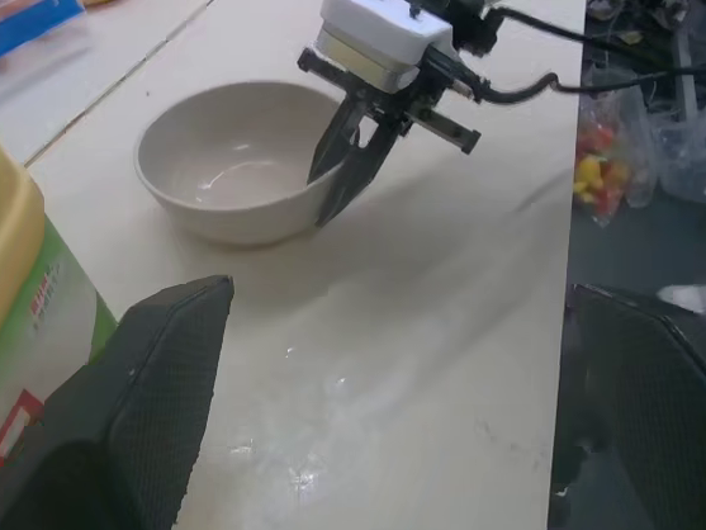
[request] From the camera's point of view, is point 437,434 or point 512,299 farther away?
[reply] Point 512,299
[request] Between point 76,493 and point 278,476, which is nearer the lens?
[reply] Point 76,493
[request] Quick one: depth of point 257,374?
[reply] 0.265 m
